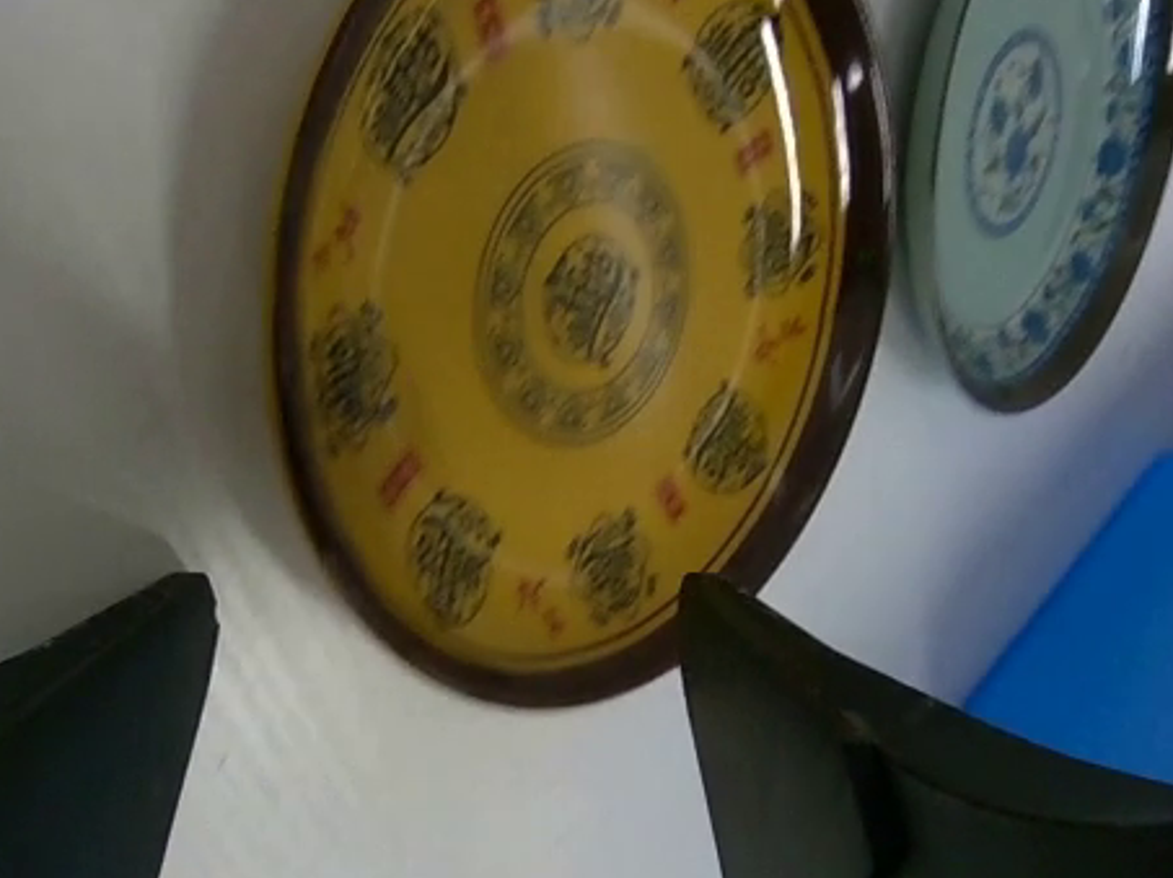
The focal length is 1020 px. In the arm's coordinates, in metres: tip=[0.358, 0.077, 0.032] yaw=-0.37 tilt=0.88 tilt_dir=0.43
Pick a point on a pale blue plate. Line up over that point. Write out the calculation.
Pale blue plate: pixel (1050, 99)
Where the gripper would land: (391, 561)
Offset right in the image ≈ 0.230 m
Offset up in the image ≈ 0.077 m
Image right, in the arm's axes = (cos(yaw), sin(yaw)) = (cos(-0.37), sin(-0.37)) = (0.932, -0.362)
Image up, in the arm's axes = (-sin(yaw), cos(yaw)) = (0.362, 0.932)
Move = offset right · image right + offset up · image up = 0.230 · (0.932, -0.362) + 0.077 · (0.362, 0.932) = (0.242, -0.011) m
New position = tip + move = (0.358, 0.077) + (0.242, -0.011) = (0.600, 0.066) m
Distance to move = √(0.242² + (-0.011)²) = 0.242 m
Already lined up (within 0.02 m)? 0.242 ≥ 0.02, so no
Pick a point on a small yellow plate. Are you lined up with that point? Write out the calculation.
Small yellow plate: pixel (583, 242)
Where the gripper would land: (391, 561)
Offset right in the image ≈ 0.048 m
Offset up in the image ≈ 0.048 m
Image right, in the arm's axes = (cos(yaw), sin(yaw)) = (cos(-0.37), sin(-0.37)) = (0.932, -0.362)
Image up, in the arm's axes = (-sin(yaw), cos(yaw)) = (0.362, 0.932)
Move = offset right · image right + offset up · image up = 0.048 · (0.932, -0.362) + 0.048 · (0.362, 0.932) = (0.062, 0.027) m
New position = tip + move = (0.358, 0.077) + (0.062, 0.027) = (0.420, 0.104) m
Distance to move = √(0.062² + 0.027²) = 0.068 m
Lined up (within 0.02 m)? 0.068 ≥ 0.02, so no
